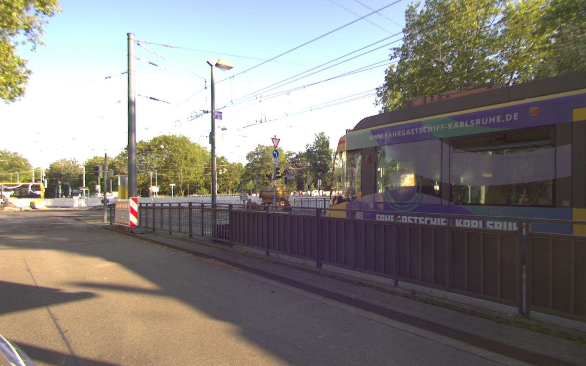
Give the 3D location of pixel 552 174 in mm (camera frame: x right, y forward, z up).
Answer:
(3990, 5299, 131)

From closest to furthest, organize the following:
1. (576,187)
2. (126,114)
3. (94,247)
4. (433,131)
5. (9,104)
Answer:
(576,187)
(433,131)
(94,247)
(126,114)
(9,104)

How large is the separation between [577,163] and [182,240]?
27.7 ft

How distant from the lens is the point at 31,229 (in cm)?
1474

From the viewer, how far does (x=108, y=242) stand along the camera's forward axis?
390 inches

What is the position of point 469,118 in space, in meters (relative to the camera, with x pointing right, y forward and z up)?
(3.20, 6.26, 1.13)

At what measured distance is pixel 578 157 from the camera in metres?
5.09

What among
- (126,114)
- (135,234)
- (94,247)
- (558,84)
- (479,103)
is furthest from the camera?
(126,114)

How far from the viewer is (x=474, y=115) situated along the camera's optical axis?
20.4ft

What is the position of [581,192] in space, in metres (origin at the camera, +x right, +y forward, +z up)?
(4.20, 5.02, -0.13)

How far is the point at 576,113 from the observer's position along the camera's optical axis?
201 inches

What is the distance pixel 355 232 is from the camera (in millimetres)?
4895

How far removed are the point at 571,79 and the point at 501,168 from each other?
61.7 inches

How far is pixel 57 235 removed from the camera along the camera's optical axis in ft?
40.4

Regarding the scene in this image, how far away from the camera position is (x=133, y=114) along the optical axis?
14.9 metres

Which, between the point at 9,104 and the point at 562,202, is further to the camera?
the point at 9,104

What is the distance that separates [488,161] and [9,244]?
12842 mm

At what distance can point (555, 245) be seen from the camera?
10.3 ft

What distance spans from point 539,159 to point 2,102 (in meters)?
23.3

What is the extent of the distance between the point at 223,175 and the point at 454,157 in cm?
7427

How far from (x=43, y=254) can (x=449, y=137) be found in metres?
9.51

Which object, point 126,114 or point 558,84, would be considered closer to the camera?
point 558,84

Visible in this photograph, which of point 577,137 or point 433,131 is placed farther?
point 433,131
